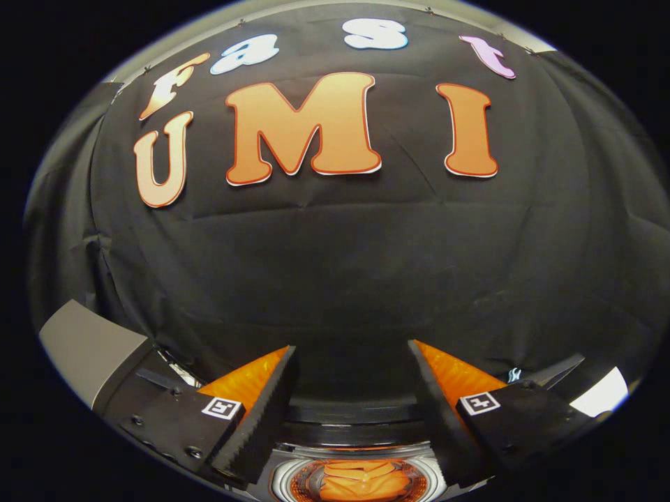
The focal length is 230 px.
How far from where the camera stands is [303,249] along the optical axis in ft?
1.794

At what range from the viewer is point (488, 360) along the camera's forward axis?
2.185ft

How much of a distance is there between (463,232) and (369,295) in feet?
1.016

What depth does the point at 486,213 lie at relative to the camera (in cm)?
47.5

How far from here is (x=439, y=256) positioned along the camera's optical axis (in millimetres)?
526

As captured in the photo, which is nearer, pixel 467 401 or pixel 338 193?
pixel 467 401

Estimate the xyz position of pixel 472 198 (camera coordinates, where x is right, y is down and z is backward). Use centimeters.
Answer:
(33.5, -15.2, -46.6)

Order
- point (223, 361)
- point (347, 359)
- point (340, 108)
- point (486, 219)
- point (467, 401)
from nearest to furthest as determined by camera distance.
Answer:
point (467, 401) < point (340, 108) < point (486, 219) < point (347, 359) < point (223, 361)

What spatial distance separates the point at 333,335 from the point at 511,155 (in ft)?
2.603

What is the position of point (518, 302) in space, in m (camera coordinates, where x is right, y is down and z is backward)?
(0.628, 0.203, -0.559)

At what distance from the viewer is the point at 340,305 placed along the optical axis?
1.950ft

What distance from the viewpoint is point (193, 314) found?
68.2 centimetres

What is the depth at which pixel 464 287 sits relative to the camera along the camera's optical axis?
21.68 inches

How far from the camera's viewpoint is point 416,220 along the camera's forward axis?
1.640ft

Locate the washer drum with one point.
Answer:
[290, 482]

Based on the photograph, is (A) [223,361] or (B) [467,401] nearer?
(B) [467,401]

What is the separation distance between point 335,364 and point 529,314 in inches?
30.21

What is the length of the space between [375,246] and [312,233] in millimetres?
155
